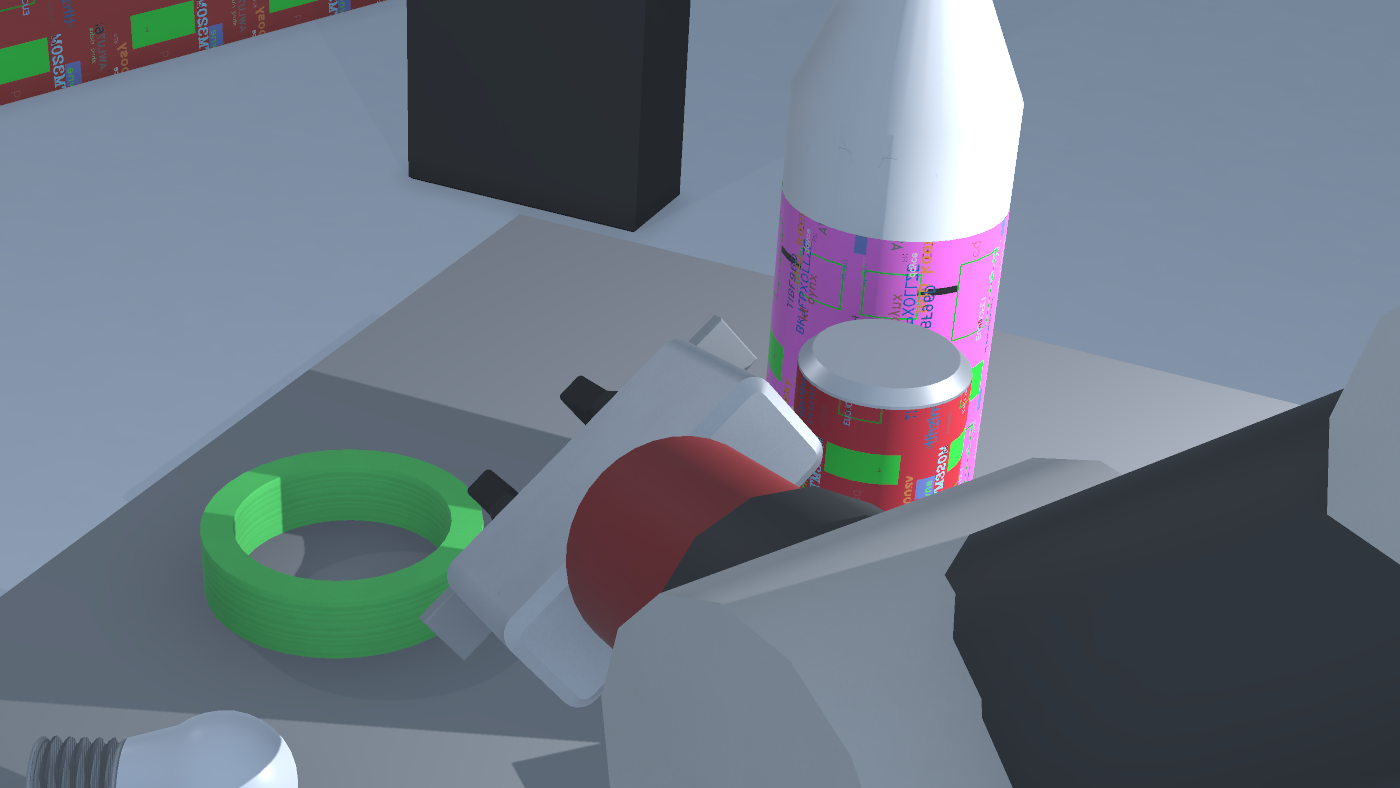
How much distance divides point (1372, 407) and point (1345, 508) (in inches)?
0.77

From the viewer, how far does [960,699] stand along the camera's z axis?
0.399 metres

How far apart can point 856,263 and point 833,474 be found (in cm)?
8.0

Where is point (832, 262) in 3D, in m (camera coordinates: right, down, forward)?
(0.043, -0.042, 0.695)

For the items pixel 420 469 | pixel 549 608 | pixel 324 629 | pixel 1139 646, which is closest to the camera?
pixel 1139 646

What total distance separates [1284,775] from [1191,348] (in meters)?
2.374

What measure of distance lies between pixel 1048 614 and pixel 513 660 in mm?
362

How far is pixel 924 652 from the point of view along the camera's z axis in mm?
403

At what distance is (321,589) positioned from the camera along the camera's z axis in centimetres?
71.8

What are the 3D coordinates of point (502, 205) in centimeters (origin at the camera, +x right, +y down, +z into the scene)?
(-27.1, -25.9, 295.3)

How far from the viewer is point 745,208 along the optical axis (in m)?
2.990

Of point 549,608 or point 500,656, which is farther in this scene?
point 500,656

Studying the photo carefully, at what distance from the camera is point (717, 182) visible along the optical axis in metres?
3.065

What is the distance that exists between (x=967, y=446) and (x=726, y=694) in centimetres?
34.1

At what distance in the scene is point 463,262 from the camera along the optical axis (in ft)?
3.277

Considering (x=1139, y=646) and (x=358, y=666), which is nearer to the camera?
(x=1139, y=646)

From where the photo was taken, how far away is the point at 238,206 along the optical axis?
2901 millimetres

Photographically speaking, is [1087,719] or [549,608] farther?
[549,608]

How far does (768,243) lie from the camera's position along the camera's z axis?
2.893 m

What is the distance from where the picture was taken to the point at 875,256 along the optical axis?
0.687 metres

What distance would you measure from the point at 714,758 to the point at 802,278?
30.6cm

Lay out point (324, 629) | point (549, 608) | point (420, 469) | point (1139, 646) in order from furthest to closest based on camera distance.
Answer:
1. point (420, 469)
2. point (324, 629)
3. point (549, 608)
4. point (1139, 646)

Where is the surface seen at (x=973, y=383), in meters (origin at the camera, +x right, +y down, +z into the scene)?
(0.092, -0.004, 0.726)
